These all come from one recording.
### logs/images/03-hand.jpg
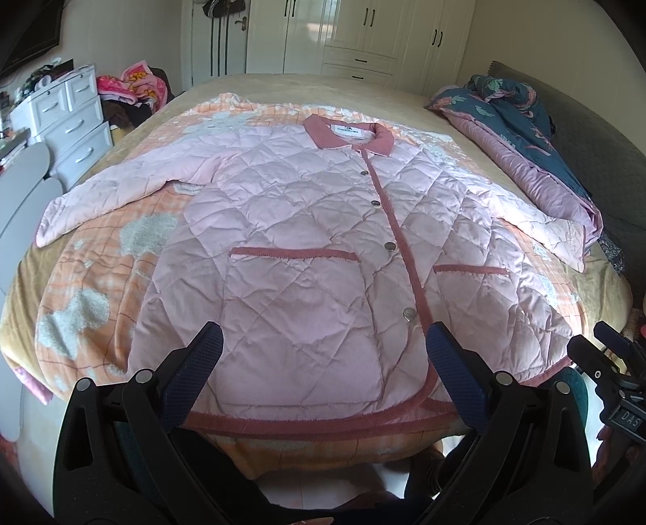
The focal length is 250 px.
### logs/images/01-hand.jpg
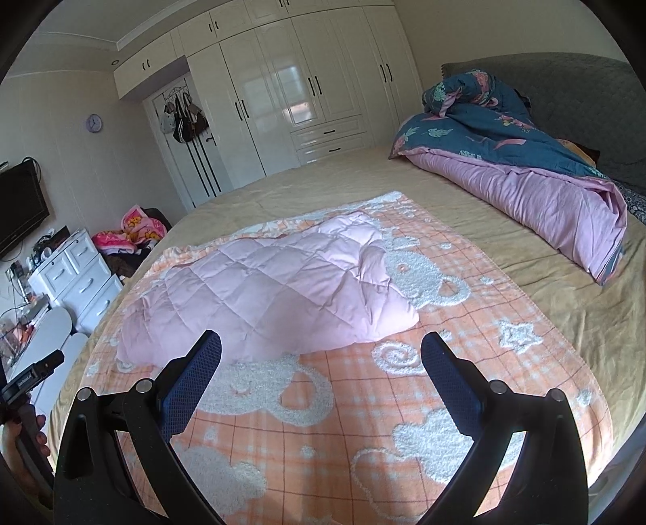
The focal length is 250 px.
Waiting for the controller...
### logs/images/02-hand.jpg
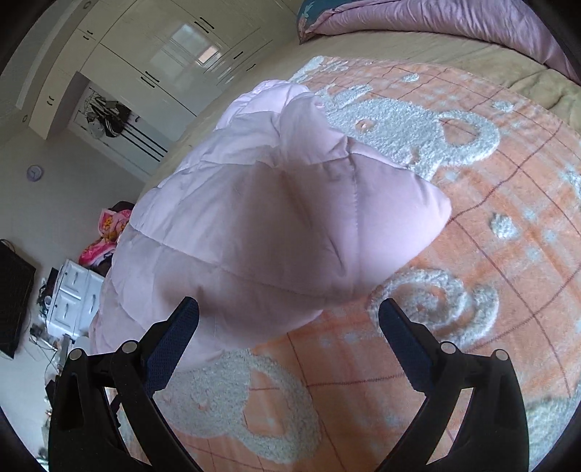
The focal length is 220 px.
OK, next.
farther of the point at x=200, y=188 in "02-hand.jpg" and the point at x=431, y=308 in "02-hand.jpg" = the point at x=200, y=188 in "02-hand.jpg"
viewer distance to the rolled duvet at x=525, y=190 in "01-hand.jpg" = 41.7 centimeters
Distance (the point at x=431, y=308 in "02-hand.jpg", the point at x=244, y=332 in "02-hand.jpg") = 10.9 centimeters
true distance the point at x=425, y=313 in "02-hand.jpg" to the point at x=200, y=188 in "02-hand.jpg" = 16.7 centimeters
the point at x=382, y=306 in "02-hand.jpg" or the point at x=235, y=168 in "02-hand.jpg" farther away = the point at x=235, y=168 in "02-hand.jpg"
